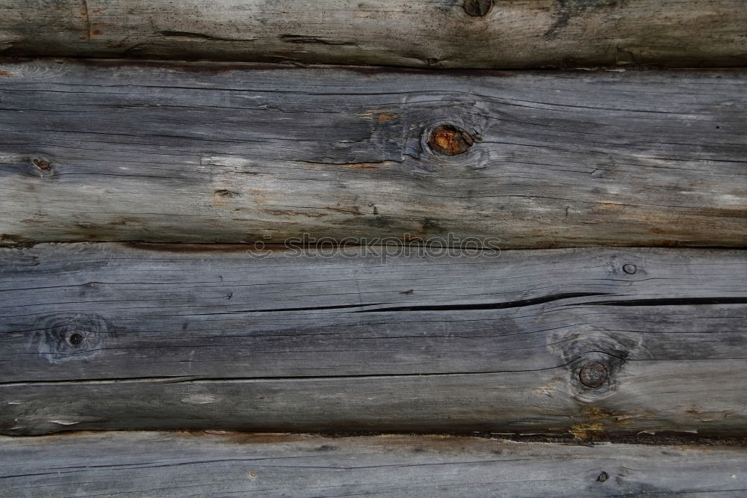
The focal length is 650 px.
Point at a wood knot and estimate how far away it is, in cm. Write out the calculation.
Position in the image: (73, 337)
Edges: (37, 343), (110, 330)
Size in pixels = √((110 - 37)² + (343 - 330)²) = 74 px
True size ≈ 8.0 cm
Distance from the camera = focal length × true size / size in pixels = 650 × 8.0 / 74 = 70.3 cm
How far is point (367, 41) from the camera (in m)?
0.67
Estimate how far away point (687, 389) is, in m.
0.70
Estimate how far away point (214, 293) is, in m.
0.70
